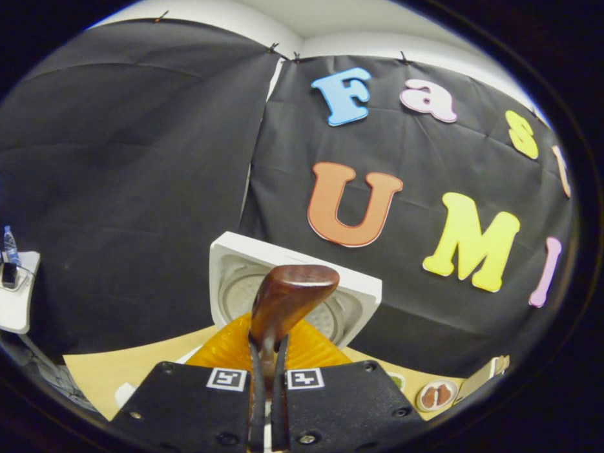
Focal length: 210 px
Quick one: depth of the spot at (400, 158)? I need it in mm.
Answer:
Around 665mm.
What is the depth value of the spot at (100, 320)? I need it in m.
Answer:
Approximately 0.506m.
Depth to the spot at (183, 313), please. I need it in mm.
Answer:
Roughly 844mm.
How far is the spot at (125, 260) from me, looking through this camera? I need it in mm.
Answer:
About 673mm from the camera.
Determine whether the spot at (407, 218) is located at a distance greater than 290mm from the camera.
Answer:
Yes
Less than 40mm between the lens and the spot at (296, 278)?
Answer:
No
